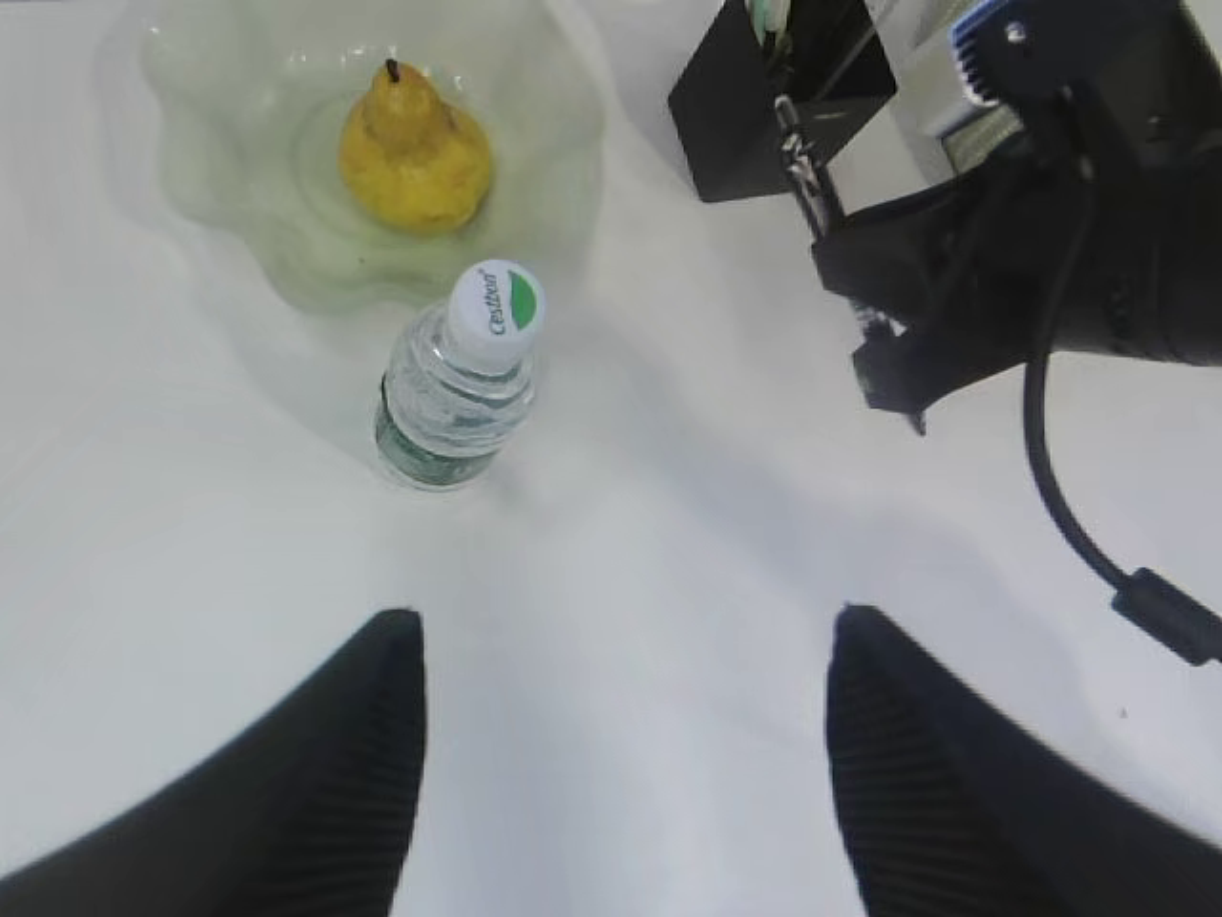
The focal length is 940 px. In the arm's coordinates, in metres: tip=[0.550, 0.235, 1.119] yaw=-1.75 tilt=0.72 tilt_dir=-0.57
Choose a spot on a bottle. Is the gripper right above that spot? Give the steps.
Bottle: at (461, 377)
Spot straight below the gripper: (381, 691)
Offset right in the image ≈ 0.006 m
Offset up in the image ≈ 0.107 m
Image right, in the arm's axes = (cos(yaw), sin(yaw)) = (cos(-1.75), sin(-1.75)) = (-0.178, -0.984)
Image up, in the arm's axes = (-sin(yaw), cos(yaw)) = (0.984, -0.178)
Move = offset right × image right + offset up × image up = 0.006 × (-0.178, -0.984) + 0.107 × (0.984, -0.178) = (0.104, -0.025) m
Target = tip + move = (0.550, 0.235) + (0.104, -0.025) = (0.654, 0.210) m
Distance to move = √(0.104² + (-0.025)²) = 0.107 m
Lined up (within 0.02 m)? 0.107 ≥ 0.02, so no
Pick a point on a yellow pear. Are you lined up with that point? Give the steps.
Yellow pear: at (413, 153)
Spot straight below the gripper: (381, 691)
Offset right in the image ≈ -0.010 m (measured parallel to the ground, though from here the point appears right of the landing spot)
Offset up in the image ≈ 0.243 m
Image right, in the arm's axes = (cos(yaw), sin(yaw)) = (cos(-1.75), sin(-1.75)) = (-0.178, -0.984)
Image up, in the arm's axes = (-sin(yaw), cos(yaw)) = (0.984, -0.178)
Move = offset right × image right + offset up × image up = -0.010 × (-0.178, -0.984) + 0.243 × (0.984, -0.178) = (0.241, -0.033) m
Target = tip + move = (0.550, 0.235) + (0.241, -0.033) = (0.791, 0.202) m
Distance to move = √(0.241² + (-0.033)²) = 0.243 m
Lined up (within 0.02 m)? 0.243 ≥ 0.02, so no
